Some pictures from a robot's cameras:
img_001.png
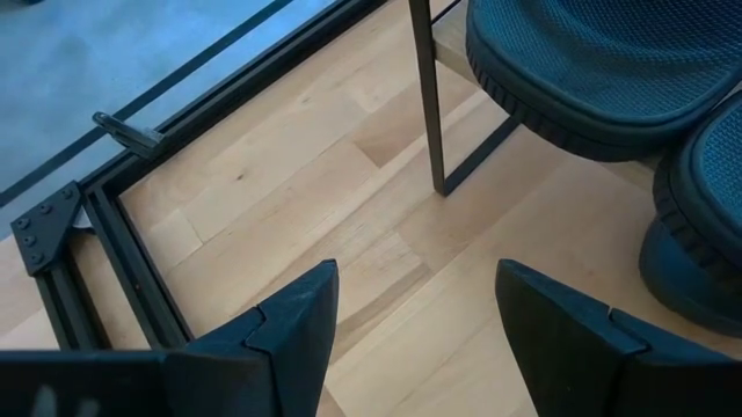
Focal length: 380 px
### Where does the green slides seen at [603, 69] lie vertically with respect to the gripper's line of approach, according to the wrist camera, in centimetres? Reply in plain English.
5.7 centimeters up in the tool frame.

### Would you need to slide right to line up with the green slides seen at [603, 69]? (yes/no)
yes

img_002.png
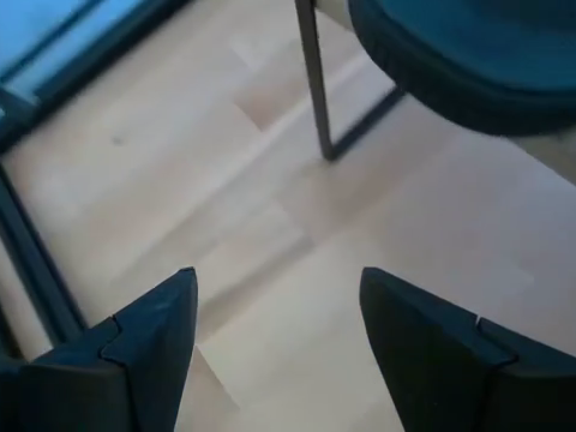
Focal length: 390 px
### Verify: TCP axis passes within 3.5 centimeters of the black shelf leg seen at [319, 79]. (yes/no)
no

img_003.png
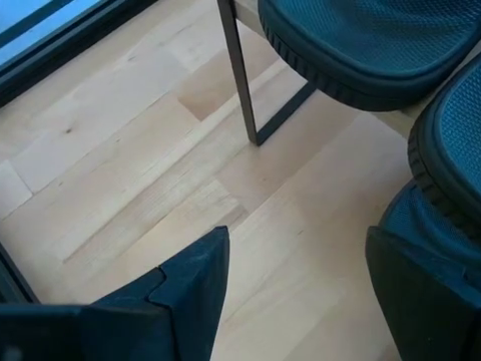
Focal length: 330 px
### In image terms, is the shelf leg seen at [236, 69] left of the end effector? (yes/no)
yes

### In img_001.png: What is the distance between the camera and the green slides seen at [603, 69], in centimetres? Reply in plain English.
Maybe 11.2 centimeters.

